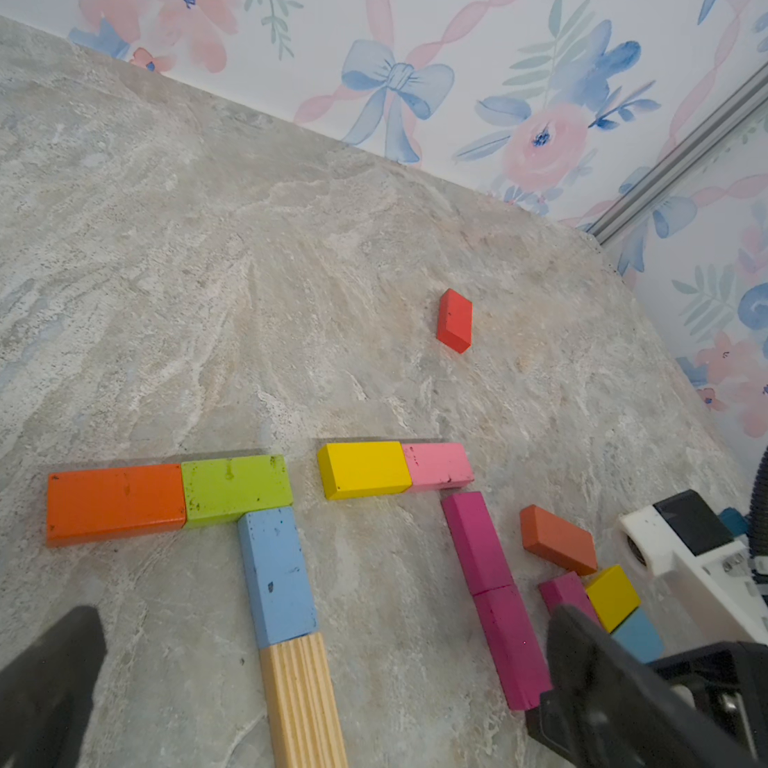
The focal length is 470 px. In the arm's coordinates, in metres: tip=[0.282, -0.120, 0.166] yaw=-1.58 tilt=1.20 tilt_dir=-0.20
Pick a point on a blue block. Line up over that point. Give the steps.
Blue block: at (283, 610)
Where the gripper would land: (169, 697)
Error right in the image ≈ 0.044 m
Error up in the image ≈ 0.033 m
Image right, in the arm's axes = (cos(yaw), sin(yaw)) = (cos(-1.58), sin(-1.58)) = (-0.009, -1.000)
Image up, in the arm's axes = (-sin(yaw), cos(yaw)) = (1.000, -0.009)
Move = error right × image right + error up × image up = 0.044 × (-0.009, -1.000) + 0.033 × (1.000, -0.009) = (0.033, -0.044) m
New position = tip + move = (0.282, -0.120) + (0.033, -0.044) = (0.315, -0.164) m
Distance to move = √(0.033² + (-0.044)²) = 0.055 m
Lined up to begin with (within 0.02 m)? 0.055 ≥ 0.02, so no
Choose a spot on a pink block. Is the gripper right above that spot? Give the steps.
Pink block: at (441, 468)
Where the gripper would land: (169, 697)
Error right in the image ≈ 0.155 m
Error up in the image ≈ 0.127 m
Image right, in the arm's axes = (cos(yaw), sin(yaw)) = (cos(-1.58), sin(-1.58)) = (-0.009, -1.000)
Image up, in the arm's axes = (-sin(yaw), cos(yaw)) = (1.000, -0.009)
Move = error right × image right + error up × image up = 0.155 × (-0.009, -1.000) + 0.127 × (1.000, -0.009) = (0.126, -0.156) m
New position = tip + move = (0.282, -0.120) + (0.126, -0.156) = (0.408, -0.276) m
Distance to move = √(0.126² + (-0.156)²) = 0.201 m
Lined up (within 0.02 m)? 0.201 ≥ 0.02, so no
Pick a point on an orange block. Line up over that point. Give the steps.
Orange block: at (112, 503)
Where the gripper would land: (169, 697)
Error right in the image ≈ -0.045 m
Error up in the image ≈ 0.068 m
Image right, in the arm's axes = (cos(yaw), sin(yaw)) = (cos(-1.58), sin(-1.58)) = (-0.009, -1.000)
Image up, in the arm's axes = (-sin(yaw), cos(yaw)) = (1.000, -0.009)
Move = error right × image right + error up × image up = -0.045 × (-0.009, -1.000) + 0.068 × (1.000, -0.009) = (0.068, 0.044) m
New position = tip + move = (0.282, -0.120) + (0.068, 0.044) = (0.350, -0.076) m
Distance to move = √(0.068² + 0.044²) = 0.081 m
Lined up to begin with (within 0.02 m)? 0.081 ≥ 0.02, so no
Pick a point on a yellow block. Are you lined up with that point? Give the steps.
Yellow block: at (362, 468)
Where the gripper would land: (169, 697)
Error right in the image ≈ 0.090 m
Error up in the image ≈ 0.113 m
Image right, in the arm's axes = (cos(yaw), sin(yaw)) = (cos(-1.58), sin(-1.58)) = (-0.009, -1.000)
Image up, in the arm's axes = (-sin(yaw), cos(yaw)) = (1.000, -0.009)
Move = error right × image right + error up × image up = 0.090 × (-0.009, -1.000) + 0.113 × (1.000, -0.009) = (0.112, -0.091) m
New position = tip + move = (0.282, -0.120) + (0.112, -0.091) = (0.394, -0.211) m
Distance to move = √(0.112² + (-0.091)²) = 0.144 m
Lined up (within 0.02 m)? 0.144 ≥ 0.02, so no
